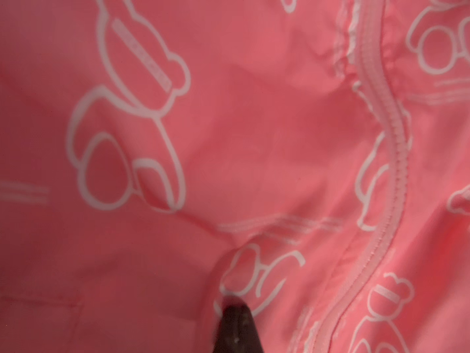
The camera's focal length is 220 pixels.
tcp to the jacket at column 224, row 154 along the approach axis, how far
Around 0.017 meters
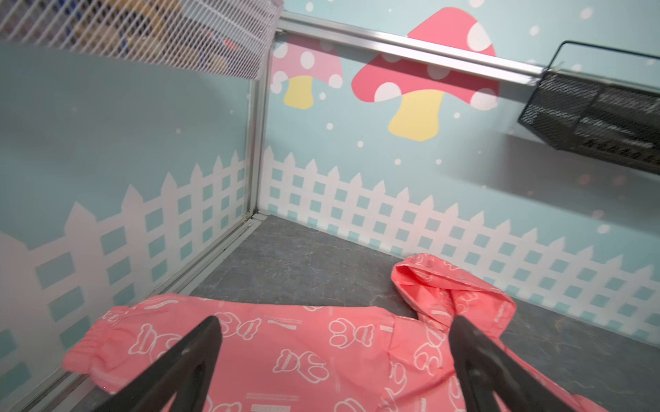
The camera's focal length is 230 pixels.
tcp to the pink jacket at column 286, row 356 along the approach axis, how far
Around 0.124 meters
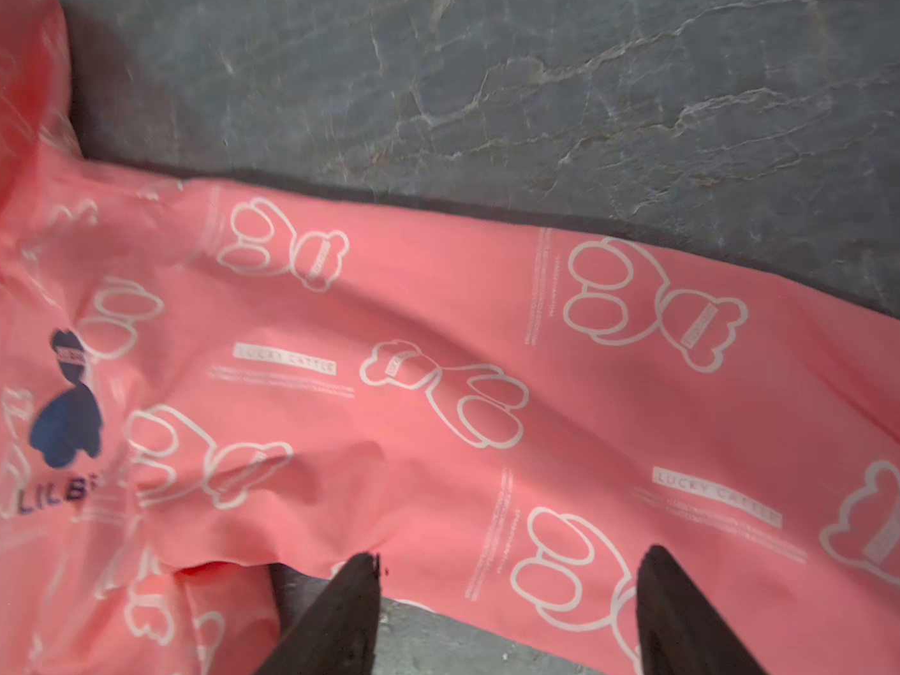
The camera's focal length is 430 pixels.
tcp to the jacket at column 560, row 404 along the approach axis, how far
Around 0.082 meters
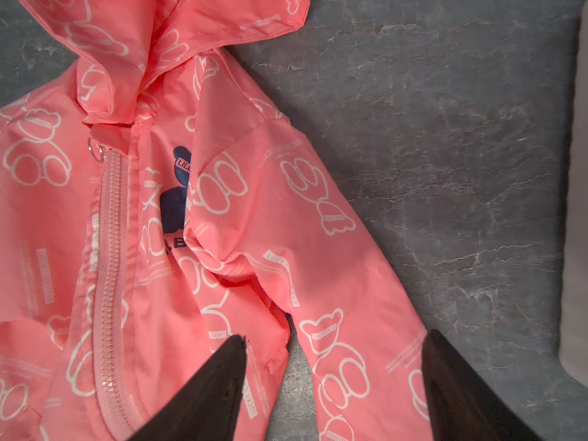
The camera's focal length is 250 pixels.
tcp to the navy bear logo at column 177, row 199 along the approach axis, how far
Around 0.119 meters
